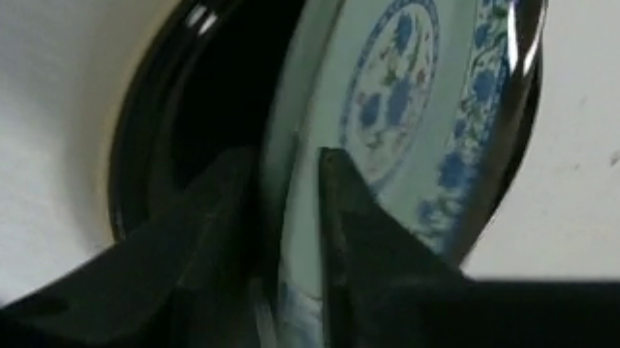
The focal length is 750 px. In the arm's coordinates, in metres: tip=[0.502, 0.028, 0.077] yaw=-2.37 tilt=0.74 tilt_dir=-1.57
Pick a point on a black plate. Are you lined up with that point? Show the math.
Black plate: at (196, 89)
Where the gripper would land if it went straight down: (198, 97)
Offset right in the image: about 0.000 m
Offset up in the image: about 0.003 m
Image right, in the arm's axes = (cos(yaw), sin(yaw)) = (cos(-2.37), sin(-2.37)) = (-0.717, -0.697)
Image up, in the arm's axes = (-sin(yaw), cos(yaw)) = (0.697, -0.717)
Move = offset right * image right + offset up * image up = 0.000 * (-0.717, -0.697) + 0.003 * (0.697, -0.717) = (0.002, -0.002) m
New position = tip + move = (0.502, 0.028) + (0.002, -0.002) = (0.504, 0.026) m
Length of the move = sqrt(0.002^2 + (-0.002)^2) = 0.003 m
Lined up (within 0.02 m)? 0.003 < 0.02, so yes
